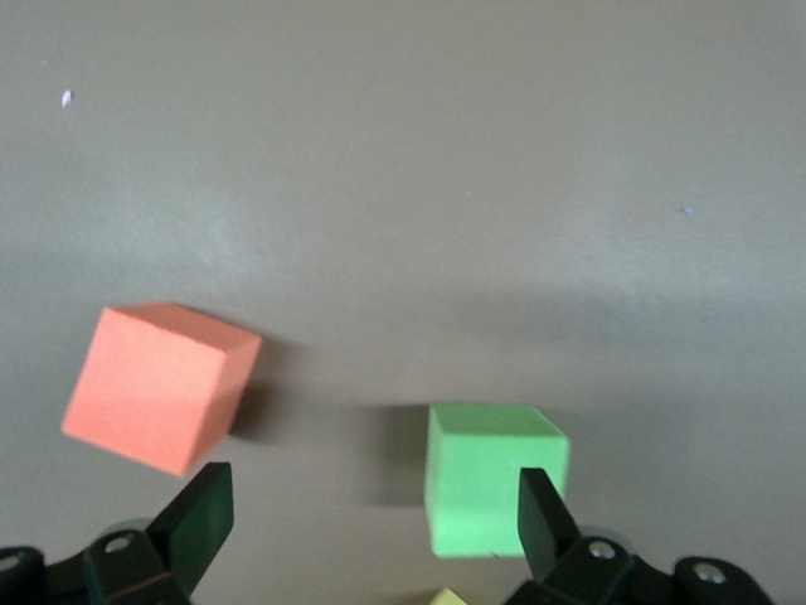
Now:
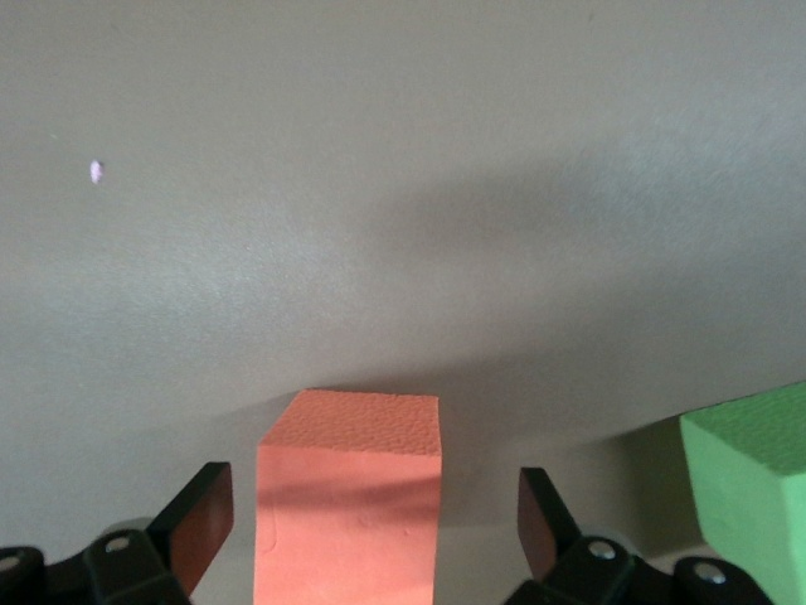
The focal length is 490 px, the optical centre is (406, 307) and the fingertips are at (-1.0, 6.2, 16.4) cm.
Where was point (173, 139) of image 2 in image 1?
[130, 94]
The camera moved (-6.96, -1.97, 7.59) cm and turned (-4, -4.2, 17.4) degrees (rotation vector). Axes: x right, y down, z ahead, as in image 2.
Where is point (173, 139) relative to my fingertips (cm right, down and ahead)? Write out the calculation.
Match in image 1: (130, 94)
Lens distortion: small
With the camera's turn undone = (130, 94) rotated by (4, 4.2, -17.4) degrees = (114, 149)
Parallax in x = 114 - 173 = -59 px
Pixels from centre = 114 - 406 = -292 px
Depth = (focal length * move right - pixels from centre * move ahead) / parallax = (490 * (-6.96) - (-292) * 7.59) / (-59) = (-3410.4 - (-2216.28)) / (-59) = -1194.12 / (-59) = 20.2 cm
Right of the camera = (x - centre x) * depth / focal length = (173 - 406) * 20.2 / 490 = -9.6 cm
Down from the camera = (y - centre y) * depth / focal length = (139 - 307) * 20.2 / 490 = -6.9 cm
Offset = (right, down, depth) - fingertips = (-9.6, -6.9, 20.2) - (-1.0, 6.2, 16.4) = (-8.6, -13.1, 3.8) cm
Would the fingertips close on that exact spot? no
